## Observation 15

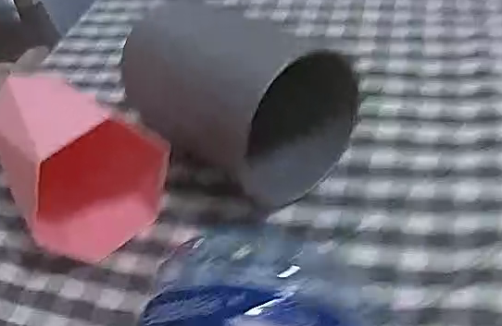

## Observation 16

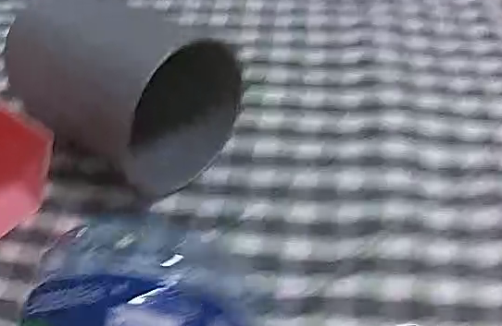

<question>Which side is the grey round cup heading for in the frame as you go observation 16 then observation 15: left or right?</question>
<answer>right</answer>
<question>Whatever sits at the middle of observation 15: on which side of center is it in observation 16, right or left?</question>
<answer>left</answer>
